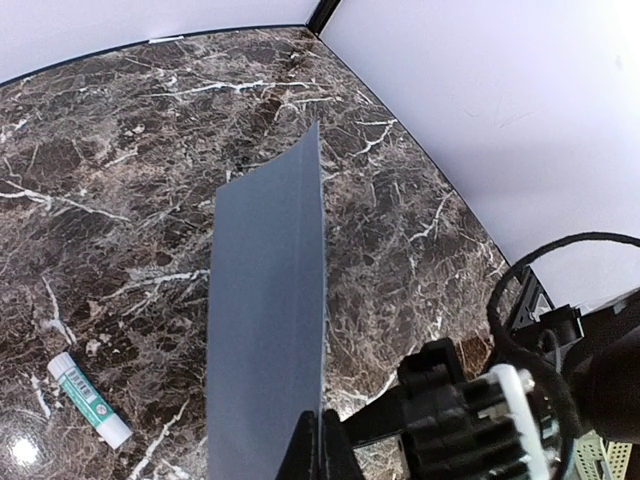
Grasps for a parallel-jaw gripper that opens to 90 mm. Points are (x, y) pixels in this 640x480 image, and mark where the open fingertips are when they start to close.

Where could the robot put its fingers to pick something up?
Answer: [[72, 415], [108, 385]]

